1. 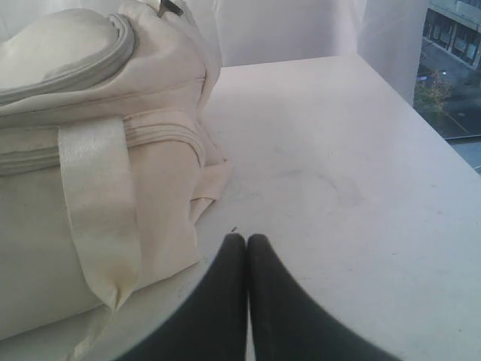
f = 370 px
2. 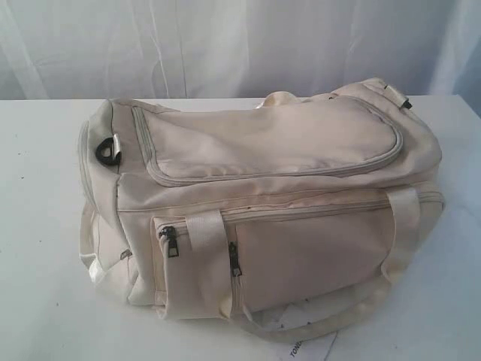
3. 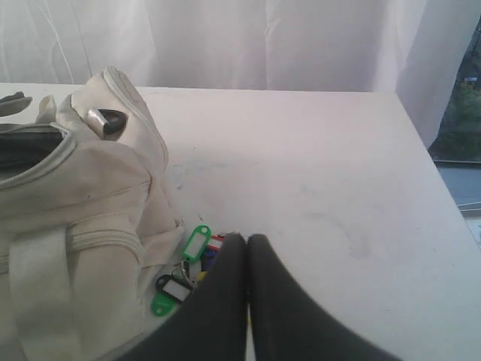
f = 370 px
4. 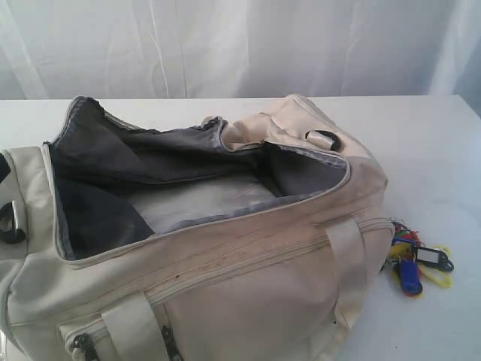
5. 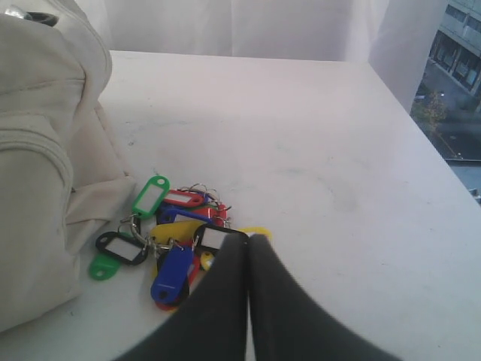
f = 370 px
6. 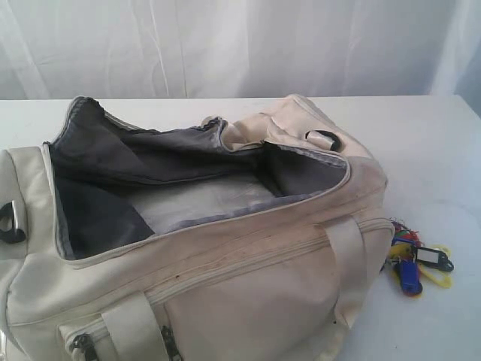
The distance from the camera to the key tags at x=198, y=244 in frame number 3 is 0.43 m.
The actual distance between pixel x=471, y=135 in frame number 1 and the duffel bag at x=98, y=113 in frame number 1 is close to 1.79 m.
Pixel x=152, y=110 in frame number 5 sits 0.52 m from the camera.
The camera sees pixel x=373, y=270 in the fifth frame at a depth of 0.31 m.
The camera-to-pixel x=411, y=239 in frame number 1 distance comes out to 0.33 m.
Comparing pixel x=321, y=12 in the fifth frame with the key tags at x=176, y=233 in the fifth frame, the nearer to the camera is the key tags at x=176, y=233 in the fifth frame.
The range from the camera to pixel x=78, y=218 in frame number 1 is 0.22 m.
